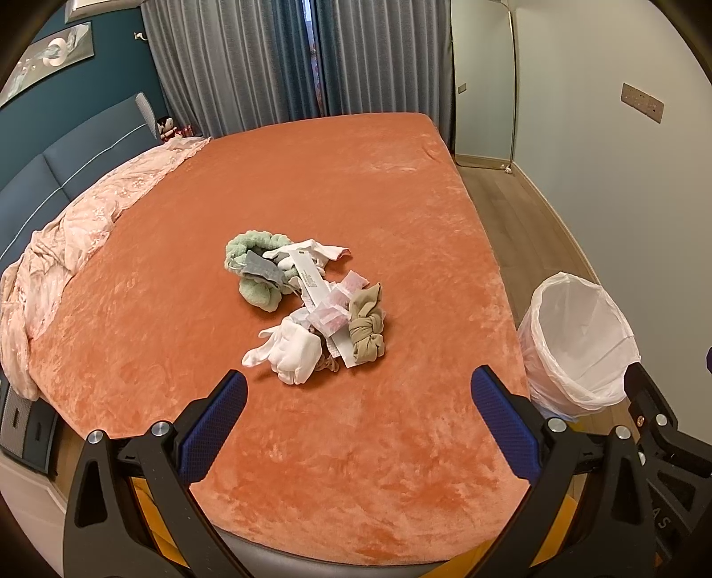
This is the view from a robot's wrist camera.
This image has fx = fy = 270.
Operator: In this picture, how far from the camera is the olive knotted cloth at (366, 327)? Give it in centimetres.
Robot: About 37.2cm.
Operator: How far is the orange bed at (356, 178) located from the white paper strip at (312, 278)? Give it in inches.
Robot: Just about 18.0in.
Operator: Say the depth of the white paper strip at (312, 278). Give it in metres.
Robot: The white paper strip at (312, 278) sits about 0.435m away.
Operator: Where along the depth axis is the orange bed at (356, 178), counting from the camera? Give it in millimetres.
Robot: I'd say 765mm.
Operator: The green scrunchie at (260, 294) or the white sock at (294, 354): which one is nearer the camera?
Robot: Pretty sure it's the white sock.
